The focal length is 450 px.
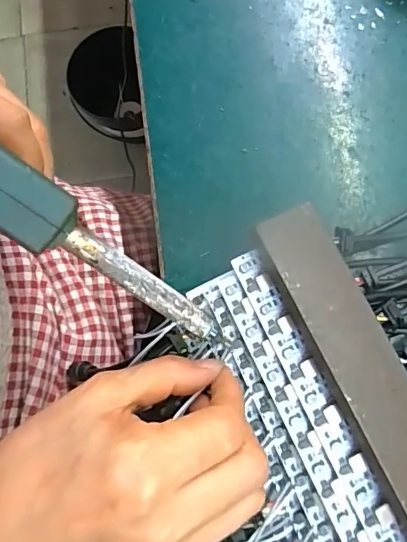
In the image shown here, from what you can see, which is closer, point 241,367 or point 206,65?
point 241,367

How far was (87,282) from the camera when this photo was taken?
365mm

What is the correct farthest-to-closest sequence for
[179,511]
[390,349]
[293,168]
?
[293,168], [390,349], [179,511]

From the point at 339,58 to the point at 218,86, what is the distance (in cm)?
8.5

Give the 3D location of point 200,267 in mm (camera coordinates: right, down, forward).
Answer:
(-1, -4, 277)

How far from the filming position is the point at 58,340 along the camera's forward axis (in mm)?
341

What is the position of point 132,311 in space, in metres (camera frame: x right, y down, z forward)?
(-0.054, 0.027, 0.364)

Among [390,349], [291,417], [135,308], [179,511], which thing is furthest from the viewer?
[135,308]

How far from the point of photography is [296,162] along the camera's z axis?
0.916 ft

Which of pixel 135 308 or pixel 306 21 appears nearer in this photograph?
pixel 306 21

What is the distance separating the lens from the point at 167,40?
290mm

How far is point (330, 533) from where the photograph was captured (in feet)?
0.808

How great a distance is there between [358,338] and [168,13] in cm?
24.5

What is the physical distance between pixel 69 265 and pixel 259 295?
17.3 cm

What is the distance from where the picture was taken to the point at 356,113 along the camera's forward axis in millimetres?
279

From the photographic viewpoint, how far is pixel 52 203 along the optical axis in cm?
18.1

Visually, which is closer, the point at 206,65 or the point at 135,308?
the point at 206,65

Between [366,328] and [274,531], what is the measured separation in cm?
11.9

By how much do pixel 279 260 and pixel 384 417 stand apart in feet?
0.282

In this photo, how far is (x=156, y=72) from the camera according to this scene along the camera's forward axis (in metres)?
0.290

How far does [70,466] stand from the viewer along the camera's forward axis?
193 mm

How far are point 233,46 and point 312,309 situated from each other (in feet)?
0.610

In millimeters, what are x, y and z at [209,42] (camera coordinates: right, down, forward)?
(4, -158, 288)
